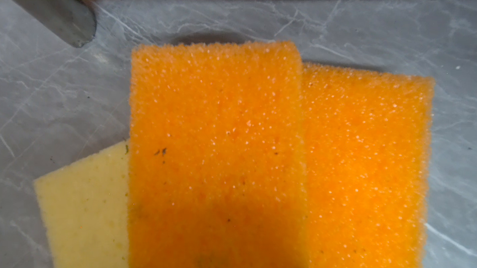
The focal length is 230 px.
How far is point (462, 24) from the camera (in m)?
0.12
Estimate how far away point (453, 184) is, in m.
0.12
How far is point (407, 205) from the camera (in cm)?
9.8
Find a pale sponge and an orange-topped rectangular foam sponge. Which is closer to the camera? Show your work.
Pale sponge: at (80, 193), depth ≈ 10.5 cm
Orange-topped rectangular foam sponge: at (218, 258), depth ≈ 8.0 cm
Depths: 8.0 < 10.5
Closer to the camera: orange-topped rectangular foam sponge
